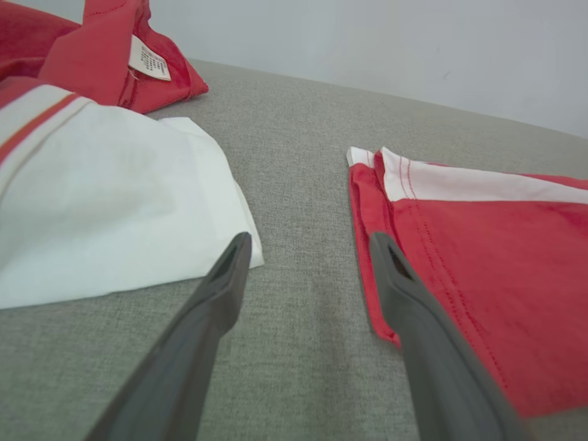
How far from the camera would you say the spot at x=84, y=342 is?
4.3 inches

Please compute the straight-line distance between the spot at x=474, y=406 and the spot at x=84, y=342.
5.0 inches

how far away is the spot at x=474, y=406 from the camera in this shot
2.0 inches

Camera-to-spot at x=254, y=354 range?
4.5 inches

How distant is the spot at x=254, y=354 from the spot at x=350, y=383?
1.6 inches

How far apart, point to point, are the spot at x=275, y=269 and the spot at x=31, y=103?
4.9 inches

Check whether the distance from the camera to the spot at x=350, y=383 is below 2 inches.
no

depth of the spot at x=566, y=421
4.2 inches

